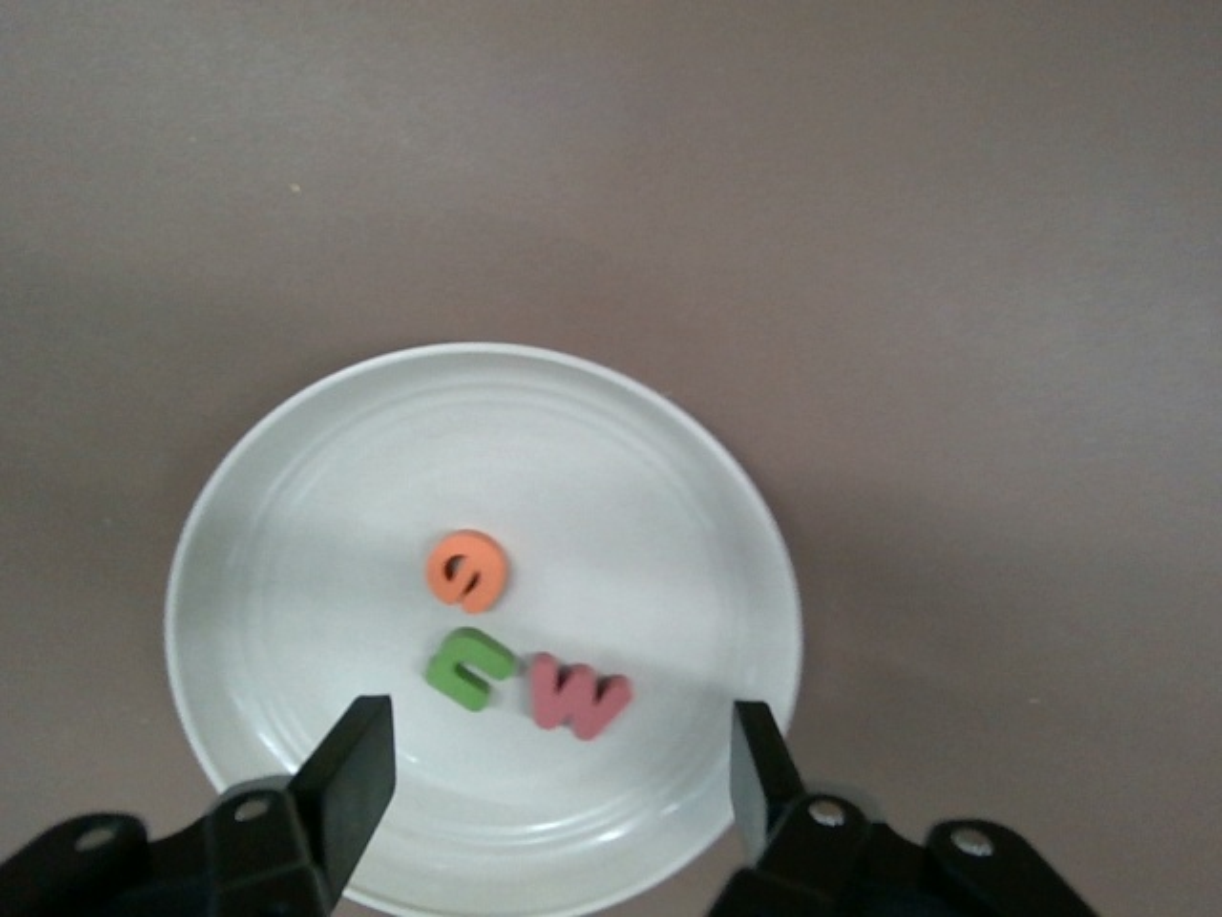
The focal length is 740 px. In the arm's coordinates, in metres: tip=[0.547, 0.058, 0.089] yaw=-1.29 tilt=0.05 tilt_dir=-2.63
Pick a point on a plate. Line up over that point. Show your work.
Plate: at (652, 574)
Spot straight below the gripper: (578, 594)
Error right in the picture: about 0.024 m
Error up in the picture: about 0.008 m
Picture right, in the arm's axes = (cos(yaw), sin(yaw)) = (cos(-1.29), sin(-1.29)) = (0.277, -0.961)
Picture up, in the arm's axes = (-sin(yaw), cos(yaw)) = (0.961, 0.277)
Move = error right * picture right + error up * picture up = 0.024 * (0.277, -0.961) + 0.008 * (0.961, 0.277) = (0.014, -0.021) m
Goal = tip + move = (0.547, 0.058) + (0.014, -0.021) = (0.561, 0.037) m
Length of the move = sqrt(0.014^2 + (-0.021)^2) = 0.025 m
Lined up to begin with (within 0.02 m)? 0.025 >= 0.02, so no
